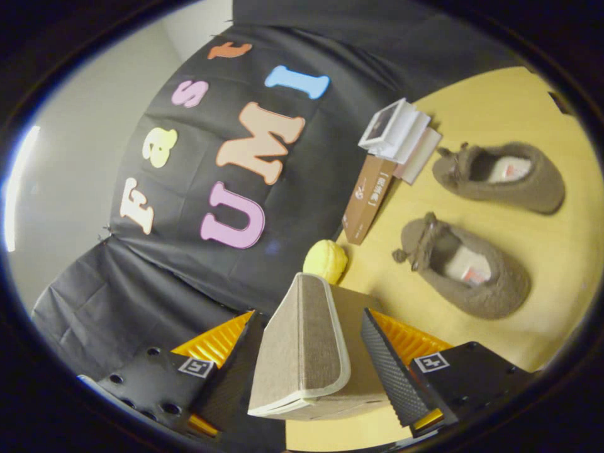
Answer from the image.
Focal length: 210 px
[request] What is the distance between the camera and the surface at (x=316, y=83) in centimeters?
[reply] Approx. 74.0 centimetres.
[request] Between the surface at (x=475, y=176) and the surface at (x=194, y=173), which is at greater depth?
[reply] The surface at (x=194, y=173).
[request] How far is the surface at (x=458, y=204) from where the picture was taken in centimeters?
[reply] Approx. 26.7 centimetres.
